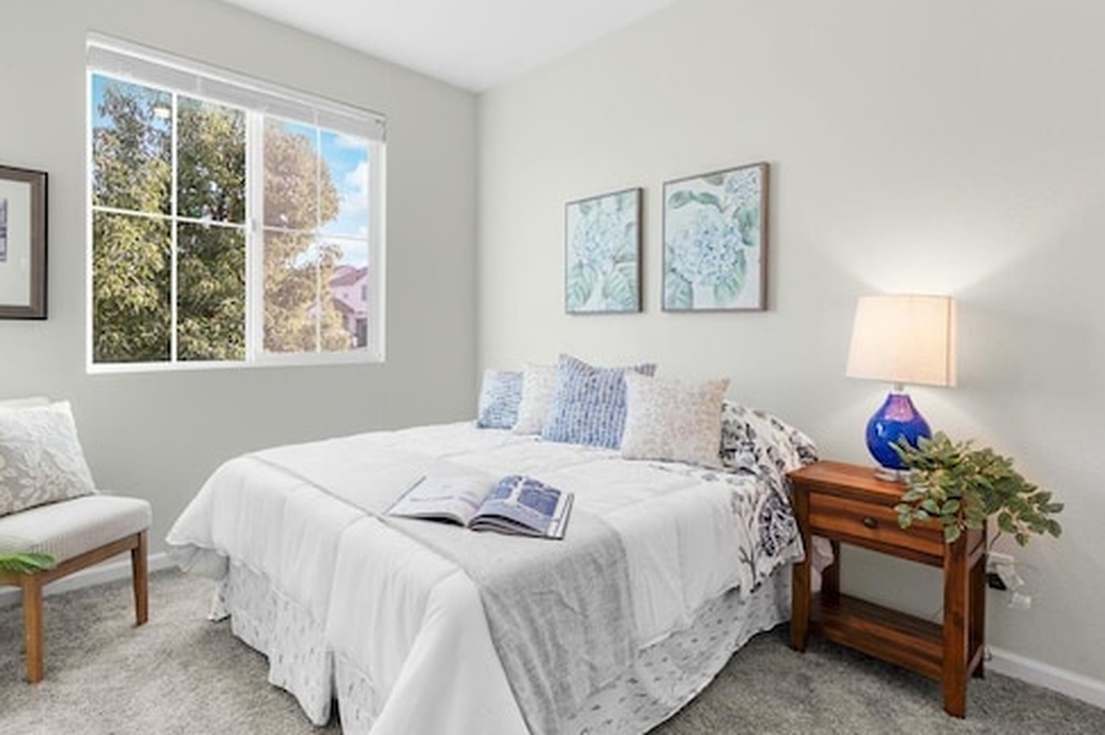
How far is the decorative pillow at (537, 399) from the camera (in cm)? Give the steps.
Endpoints: (541, 364), (529, 434)
True size ≈ 35.5 cm
Apparent size = sqrt((541 - 529)^2 + (434 - 364)^2) = 71 px
Focal length ≈ 610 px
Distance from the camera = focal length * true size / apparent size = 610 * 35.5 / 71 = 305.0 cm
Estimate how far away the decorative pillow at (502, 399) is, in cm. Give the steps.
Endpoints: (500, 369), (500, 430)
True size ≈ 31.4 cm
Apparent size = 430 - 369 = 61 px
Distance from the camera = focal length * true size / apparent size = 610 * 31.4 / 61 = 314.0 cm
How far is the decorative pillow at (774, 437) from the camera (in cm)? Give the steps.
Endpoints: (721, 427), (817, 459)
True size ≈ 39.5 cm
Apparent size = sqrt((817 - 721)^2 + (459 - 427)^2) = 101 px
Distance from the camera = focal length * true size / apparent size = 610 * 39.5 / 101 = 238.6 cm
